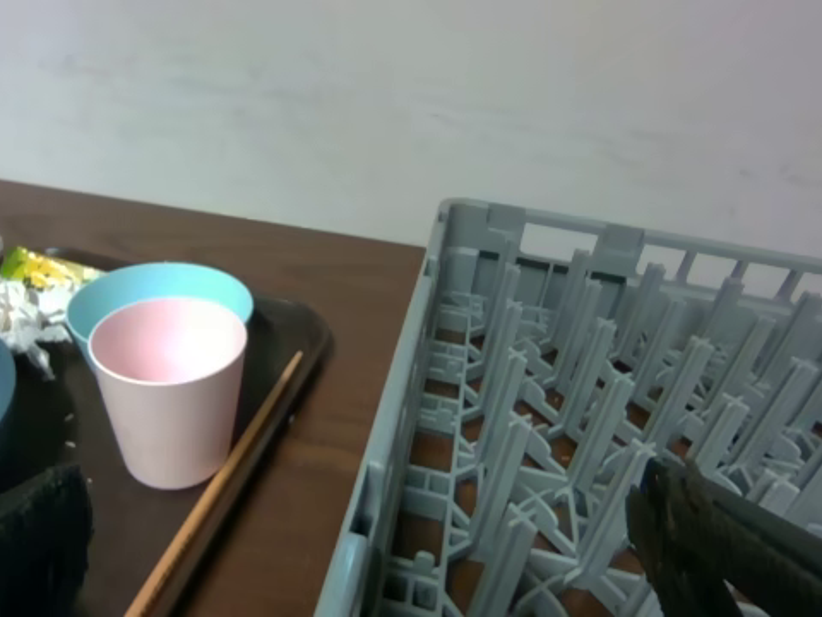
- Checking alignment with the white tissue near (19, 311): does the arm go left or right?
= left
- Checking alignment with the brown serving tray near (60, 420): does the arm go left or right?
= left
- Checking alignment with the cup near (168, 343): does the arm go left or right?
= left
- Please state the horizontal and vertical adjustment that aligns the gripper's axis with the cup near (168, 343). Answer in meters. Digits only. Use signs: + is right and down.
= (-0.102, 0.074)
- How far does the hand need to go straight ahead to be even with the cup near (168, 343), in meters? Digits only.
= 0.197
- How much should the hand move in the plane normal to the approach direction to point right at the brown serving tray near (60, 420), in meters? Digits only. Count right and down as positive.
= (-0.175, 0.128)
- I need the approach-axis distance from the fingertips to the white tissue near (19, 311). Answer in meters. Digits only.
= 0.263
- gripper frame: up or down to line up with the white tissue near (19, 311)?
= down
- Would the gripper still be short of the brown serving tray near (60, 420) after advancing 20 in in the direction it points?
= no
